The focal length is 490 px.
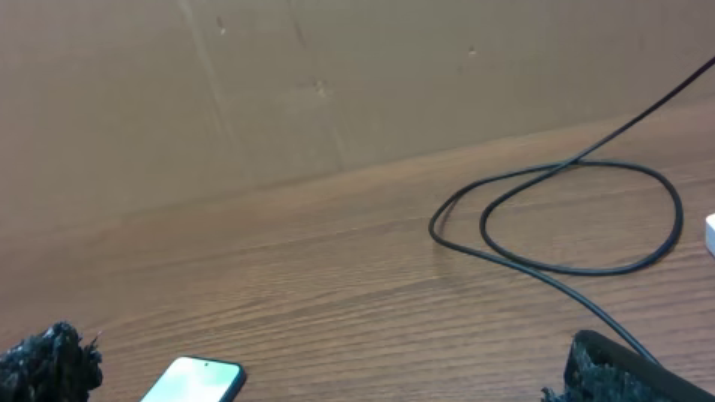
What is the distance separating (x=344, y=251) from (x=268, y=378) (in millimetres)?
159

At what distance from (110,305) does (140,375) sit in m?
0.154

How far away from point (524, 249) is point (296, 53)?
364 mm

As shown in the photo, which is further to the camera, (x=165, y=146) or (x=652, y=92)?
(x=165, y=146)

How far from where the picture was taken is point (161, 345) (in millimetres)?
444

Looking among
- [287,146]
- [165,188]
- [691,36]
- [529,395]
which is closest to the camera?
[529,395]

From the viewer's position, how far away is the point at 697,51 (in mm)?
532

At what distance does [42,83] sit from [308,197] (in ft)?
1.436

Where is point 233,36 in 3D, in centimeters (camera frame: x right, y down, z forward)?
(-15.8, -21.0, 60.4)

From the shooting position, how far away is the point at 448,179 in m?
0.562

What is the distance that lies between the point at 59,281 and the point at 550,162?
628 millimetres

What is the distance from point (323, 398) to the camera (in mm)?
339

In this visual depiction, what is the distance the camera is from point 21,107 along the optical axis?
70.7cm

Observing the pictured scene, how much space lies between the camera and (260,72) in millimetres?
621

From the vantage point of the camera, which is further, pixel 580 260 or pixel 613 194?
pixel 613 194

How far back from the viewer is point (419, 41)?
1.874 ft

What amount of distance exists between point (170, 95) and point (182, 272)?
0.259 meters

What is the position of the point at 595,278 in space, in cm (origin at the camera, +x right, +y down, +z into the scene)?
(17.2, 5.6, 36.5)

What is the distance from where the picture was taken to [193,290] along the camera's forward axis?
0.512 m

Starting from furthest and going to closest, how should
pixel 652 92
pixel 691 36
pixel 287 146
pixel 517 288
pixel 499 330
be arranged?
pixel 287 146 > pixel 652 92 > pixel 691 36 > pixel 517 288 > pixel 499 330

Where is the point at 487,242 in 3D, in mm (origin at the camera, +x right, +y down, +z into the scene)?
(114, 36, 437)

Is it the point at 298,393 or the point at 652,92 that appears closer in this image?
the point at 298,393

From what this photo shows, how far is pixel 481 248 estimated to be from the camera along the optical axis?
434 millimetres
